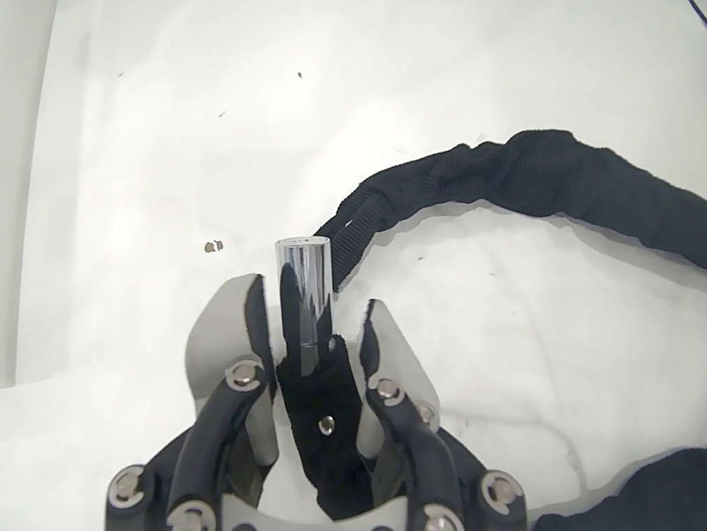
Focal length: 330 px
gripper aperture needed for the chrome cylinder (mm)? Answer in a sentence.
I'd put it at 17 mm.
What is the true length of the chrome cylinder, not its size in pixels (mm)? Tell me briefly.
About 46 mm, I think.
